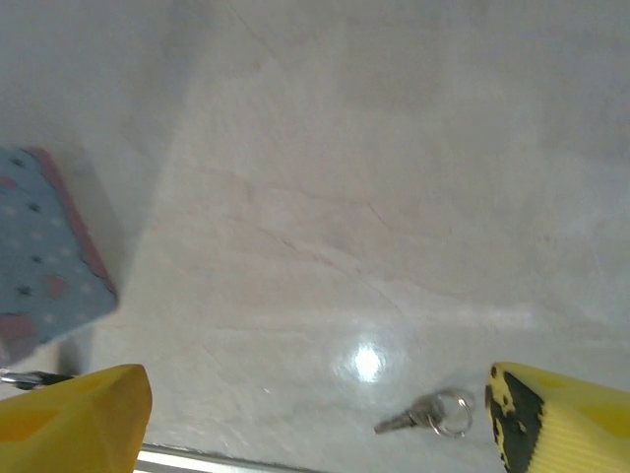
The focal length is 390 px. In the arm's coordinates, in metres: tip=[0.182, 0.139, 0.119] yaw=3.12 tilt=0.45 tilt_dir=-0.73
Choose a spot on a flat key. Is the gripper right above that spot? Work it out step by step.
Flat key: at (425, 416)
Going straight down, the gripper lands at: (389, 271)
Gap right in the image: about 0.021 m
Gap up in the image: about -0.079 m
Image right, in the arm's axes = (cos(yaw), sin(yaw)) = (cos(3.12), sin(3.12)) = (-1.000, 0.022)
Image up, in the arm's axes = (-sin(yaw), cos(yaw)) = (-0.022, -1.000)
Move = gap right * image right + gap up * image up = 0.021 * (-1.000, 0.022) + (-0.079) * (-0.022, -1.000) = (-0.019, 0.079) m
Target = tip + move = (0.182, 0.139) + (-0.019, 0.079) = (0.163, 0.218) m
Distance to move = sqrt((-0.019)^2 + 0.079^2) = 0.081 m
Lined up (within 0.02 m)? 0.081 >= 0.02, so no
